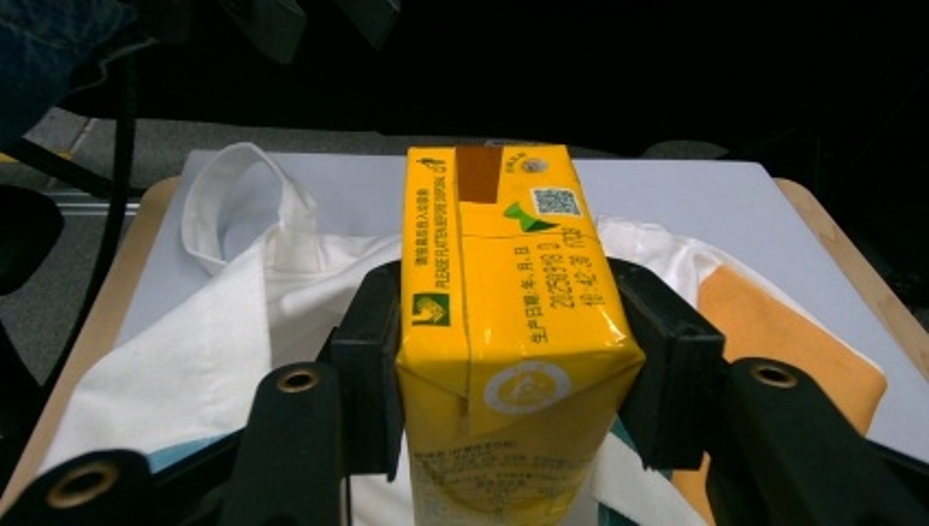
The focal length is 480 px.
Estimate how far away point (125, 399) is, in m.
0.170
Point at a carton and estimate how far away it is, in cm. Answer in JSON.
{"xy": [520, 356], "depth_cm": 6.5}
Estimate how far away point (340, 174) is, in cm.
37.6
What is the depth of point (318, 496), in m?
0.047
